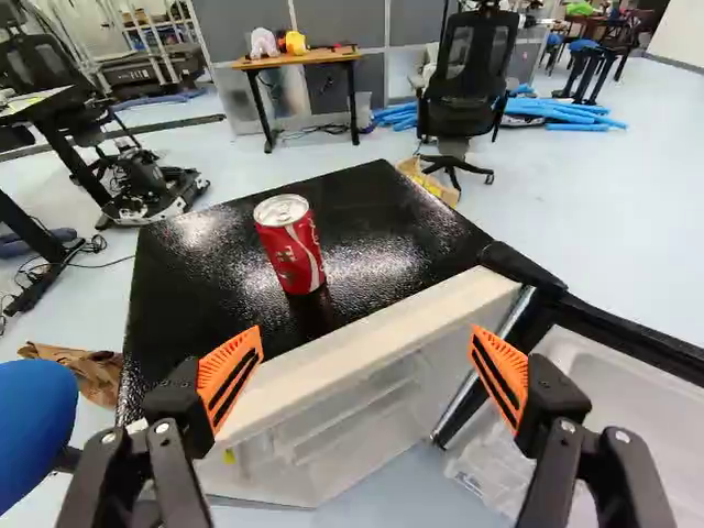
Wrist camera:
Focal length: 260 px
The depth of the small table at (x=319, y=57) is 2.03 metres.
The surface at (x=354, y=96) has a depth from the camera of 2.34 metres.
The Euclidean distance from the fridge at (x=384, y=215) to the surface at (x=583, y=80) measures 3.82 metres.
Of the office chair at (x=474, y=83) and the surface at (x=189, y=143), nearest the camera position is the office chair at (x=474, y=83).
